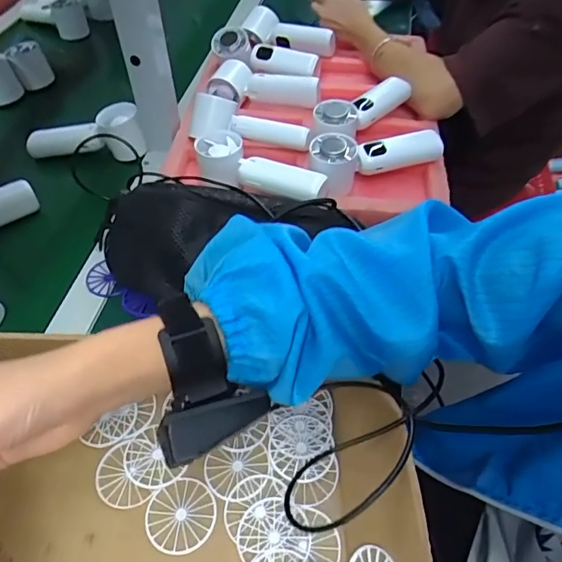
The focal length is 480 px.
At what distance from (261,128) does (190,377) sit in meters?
0.38

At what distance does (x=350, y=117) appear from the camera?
1.888ft

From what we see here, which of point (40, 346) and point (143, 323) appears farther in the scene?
point (40, 346)

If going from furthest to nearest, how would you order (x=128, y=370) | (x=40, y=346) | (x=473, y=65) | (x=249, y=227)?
(x=473, y=65), (x=40, y=346), (x=249, y=227), (x=128, y=370)

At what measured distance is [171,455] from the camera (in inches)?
11.16

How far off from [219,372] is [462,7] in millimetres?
852

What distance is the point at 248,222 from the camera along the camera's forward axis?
329 mm

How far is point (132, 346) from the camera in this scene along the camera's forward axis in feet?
0.93

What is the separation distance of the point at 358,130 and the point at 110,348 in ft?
1.53

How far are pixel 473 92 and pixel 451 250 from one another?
44.2cm

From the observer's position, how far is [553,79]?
2.236 ft

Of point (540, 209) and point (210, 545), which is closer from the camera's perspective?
point (540, 209)

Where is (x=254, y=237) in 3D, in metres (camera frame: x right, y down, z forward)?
(-0.017, -0.029, 0.313)

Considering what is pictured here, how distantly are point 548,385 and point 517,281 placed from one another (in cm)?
8.2

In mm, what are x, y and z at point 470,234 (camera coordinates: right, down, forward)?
(117, -28, 293)

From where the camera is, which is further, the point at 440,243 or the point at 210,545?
the point at 210,545

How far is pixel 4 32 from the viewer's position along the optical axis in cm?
91.3

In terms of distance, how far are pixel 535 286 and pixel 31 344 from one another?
13.63 inches

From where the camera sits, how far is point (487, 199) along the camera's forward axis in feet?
3.15

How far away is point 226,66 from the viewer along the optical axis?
64.6 centimetres

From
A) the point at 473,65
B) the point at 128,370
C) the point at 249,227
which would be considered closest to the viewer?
the point at 128,370

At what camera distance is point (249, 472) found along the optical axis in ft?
1.20

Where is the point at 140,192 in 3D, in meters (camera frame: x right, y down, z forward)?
(-0.139, -0.087, 0.469)
